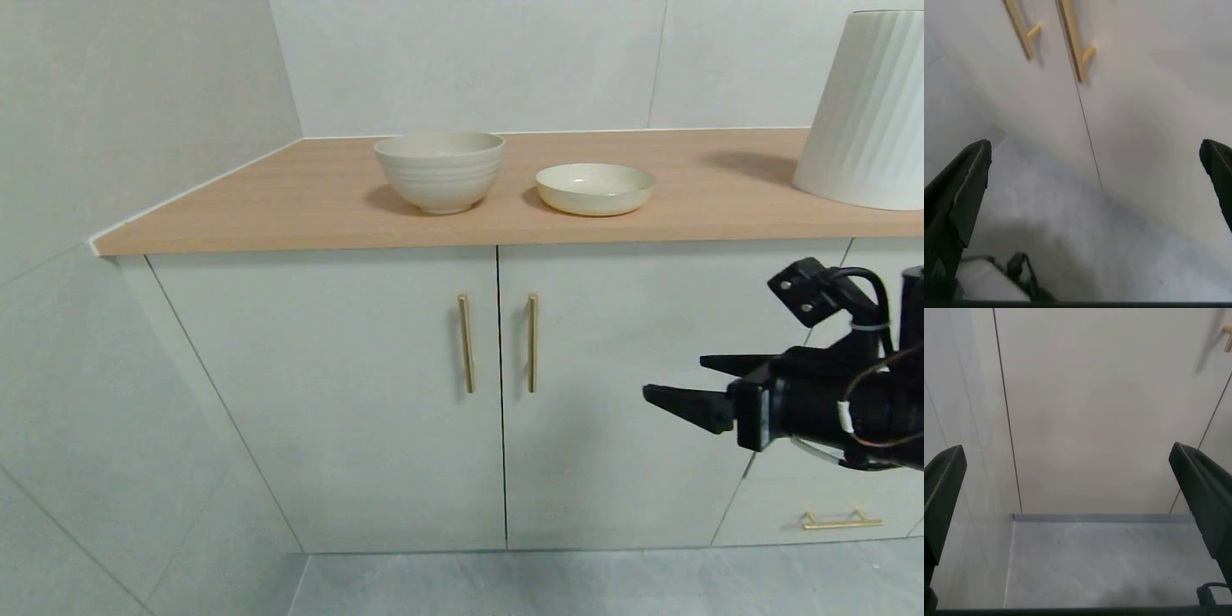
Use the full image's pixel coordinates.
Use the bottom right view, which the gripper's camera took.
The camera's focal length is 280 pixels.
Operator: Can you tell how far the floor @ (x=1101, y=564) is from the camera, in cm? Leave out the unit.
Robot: 77.8
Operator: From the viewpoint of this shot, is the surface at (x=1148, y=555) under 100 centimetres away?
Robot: Yes.
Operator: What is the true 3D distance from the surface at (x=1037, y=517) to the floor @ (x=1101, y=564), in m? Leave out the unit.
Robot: 0.231
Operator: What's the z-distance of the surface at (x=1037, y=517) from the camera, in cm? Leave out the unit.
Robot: 84.2
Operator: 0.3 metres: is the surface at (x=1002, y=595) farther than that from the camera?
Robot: Yes.
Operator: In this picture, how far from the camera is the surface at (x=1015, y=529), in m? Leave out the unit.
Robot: 0.826
